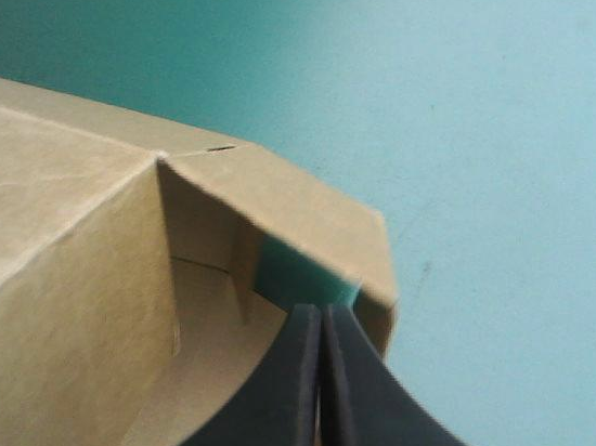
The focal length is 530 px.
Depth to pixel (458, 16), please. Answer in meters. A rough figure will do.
0.50 meters
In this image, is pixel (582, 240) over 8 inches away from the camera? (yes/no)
Yes
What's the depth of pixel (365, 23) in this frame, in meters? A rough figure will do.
0.49 meters
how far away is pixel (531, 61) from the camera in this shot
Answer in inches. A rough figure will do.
19 inches
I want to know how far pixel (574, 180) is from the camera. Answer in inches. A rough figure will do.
18 inches
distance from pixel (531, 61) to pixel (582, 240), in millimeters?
173 millimeters
